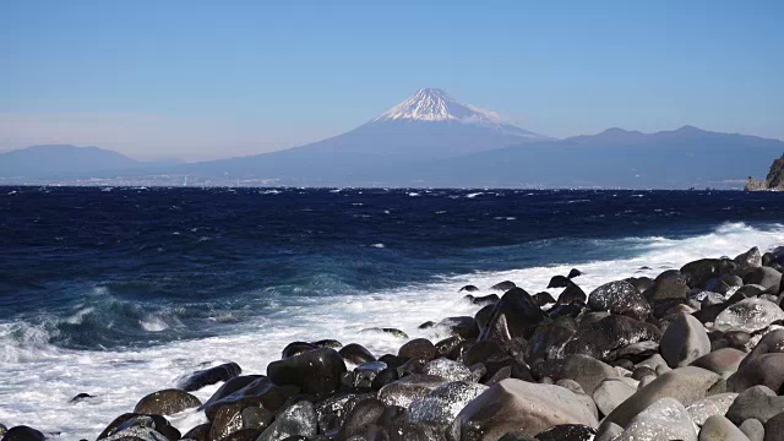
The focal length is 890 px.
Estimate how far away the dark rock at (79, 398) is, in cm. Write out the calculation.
Opposite edges: (68, 402), (93, 395)
Physical span ≈ 35.8 cm
Span in pixels = sqrt((93 - 68)^2 + (402 - 395)^2) = 26 px
Distance from the camera = focal length * physical span / span in pixels = 890 * 35.8 / 26 = 1225.5 cm
